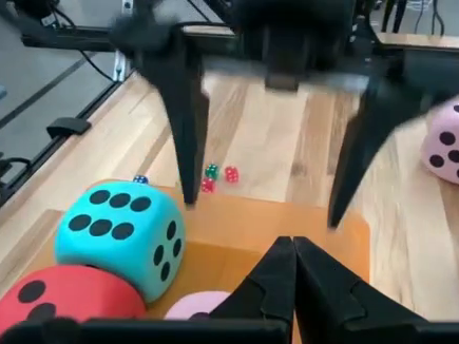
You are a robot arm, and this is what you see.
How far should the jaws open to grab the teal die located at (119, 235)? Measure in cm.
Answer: About 10.4 centimetres.
